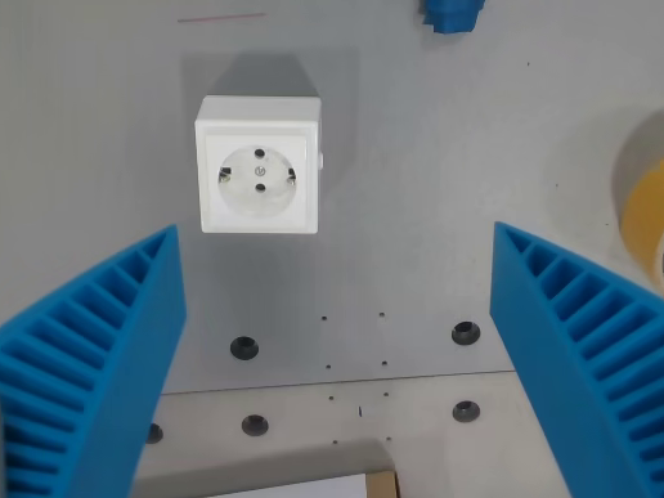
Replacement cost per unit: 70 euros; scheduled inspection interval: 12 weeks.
(1) closer to camera: pixel (304,162) or pixel (601,229)? Answer in a sentence.
Solution: Pixel (304,162) is closest.
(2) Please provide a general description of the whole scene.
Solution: The photograph looks down on a grey work surface with several dark holes, upon which a white electrical socket box rests. Two blue ribbed gripper fingers extend inward from the left and right sides. Parts of a blue object, a yellow-orange object and a white and brown object are visible at the edges of the view.
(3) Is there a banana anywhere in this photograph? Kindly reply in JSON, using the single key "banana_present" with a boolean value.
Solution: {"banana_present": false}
(4) Who's farther from the camera here, the white socket box @ (259,165) or pixel (252,453)? Answer in a sentence.
Solution: That's pixel (252,453).
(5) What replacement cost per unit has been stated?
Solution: The stated replacement cost is 70 euros per unit.
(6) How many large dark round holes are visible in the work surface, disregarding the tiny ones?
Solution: There are five large dark round holes visible in the work surface.
